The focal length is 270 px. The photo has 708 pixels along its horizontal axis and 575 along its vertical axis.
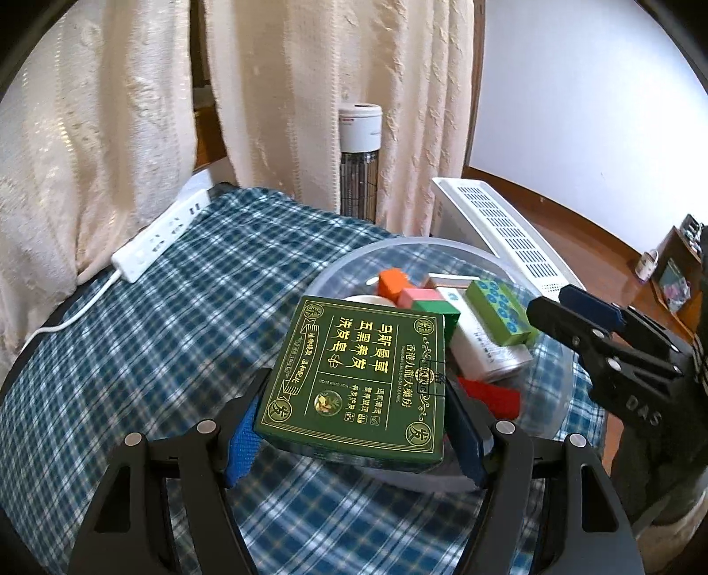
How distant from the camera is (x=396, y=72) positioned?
1.768 ft

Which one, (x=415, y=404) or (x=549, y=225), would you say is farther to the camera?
(x=549, y=225)

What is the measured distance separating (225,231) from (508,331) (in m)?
0.348

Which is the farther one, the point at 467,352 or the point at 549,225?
the point at 549,225

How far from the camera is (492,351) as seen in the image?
0.581 ft

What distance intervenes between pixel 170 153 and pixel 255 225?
0.161 meters

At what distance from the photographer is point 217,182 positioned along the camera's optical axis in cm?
46.1

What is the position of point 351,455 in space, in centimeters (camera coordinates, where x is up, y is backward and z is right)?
(-5.1, -7.9, -0.1)

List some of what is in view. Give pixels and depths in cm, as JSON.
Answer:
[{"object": "dark green soap box", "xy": [354, 381], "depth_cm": 9.5}, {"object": "checked tablecloth", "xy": [155, 336], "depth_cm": 22.4}]

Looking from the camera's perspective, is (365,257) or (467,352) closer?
(467,352)

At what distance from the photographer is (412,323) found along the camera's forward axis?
4.45 inches

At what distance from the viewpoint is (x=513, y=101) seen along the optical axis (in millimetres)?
1453

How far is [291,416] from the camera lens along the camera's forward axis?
85 mm

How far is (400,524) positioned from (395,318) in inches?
5.32

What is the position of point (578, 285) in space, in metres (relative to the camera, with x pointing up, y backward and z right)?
(0.034, -0.454, 0.493)

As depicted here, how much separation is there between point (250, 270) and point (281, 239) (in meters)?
0.059

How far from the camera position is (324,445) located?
0.261 ft

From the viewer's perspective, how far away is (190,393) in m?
0.188
